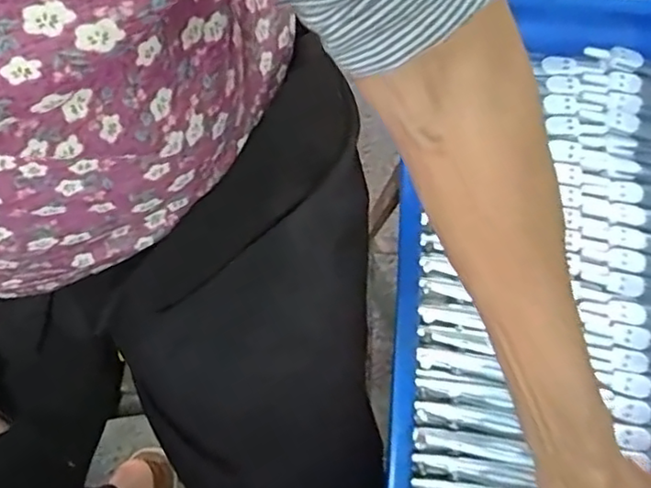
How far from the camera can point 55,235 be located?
284mm

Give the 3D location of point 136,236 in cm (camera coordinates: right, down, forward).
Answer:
(-10.9, -0.5, 34.2)

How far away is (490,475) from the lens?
418 mm

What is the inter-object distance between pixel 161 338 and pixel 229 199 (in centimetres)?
10.2

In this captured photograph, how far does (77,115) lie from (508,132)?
0.173m

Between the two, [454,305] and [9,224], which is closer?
[9,224]

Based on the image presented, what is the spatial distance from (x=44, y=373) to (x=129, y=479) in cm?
46.2

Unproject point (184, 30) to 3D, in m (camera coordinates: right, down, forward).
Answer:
(-0.059, -0.088, 0.247)

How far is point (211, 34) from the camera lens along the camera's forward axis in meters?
0.257

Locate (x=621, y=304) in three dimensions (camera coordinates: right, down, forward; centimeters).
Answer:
(19.7, 4.0, 43.6)

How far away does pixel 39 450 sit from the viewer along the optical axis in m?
0.499

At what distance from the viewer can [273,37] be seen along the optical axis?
1.164 feet

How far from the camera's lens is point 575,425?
30.4 cm

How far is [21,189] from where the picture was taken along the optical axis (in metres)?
0.250

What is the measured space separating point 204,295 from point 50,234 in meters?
0.118

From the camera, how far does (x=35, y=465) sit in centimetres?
49.2

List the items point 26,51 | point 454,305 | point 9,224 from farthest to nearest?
point 454,305
point 9,224
point 26,51

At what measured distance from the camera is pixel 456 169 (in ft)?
0.889

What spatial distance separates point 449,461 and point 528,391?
5.25 inches

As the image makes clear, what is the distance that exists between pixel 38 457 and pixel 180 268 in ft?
0.828

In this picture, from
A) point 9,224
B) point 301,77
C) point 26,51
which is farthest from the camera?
point 301,77

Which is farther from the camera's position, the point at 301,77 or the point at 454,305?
the point at 454,305
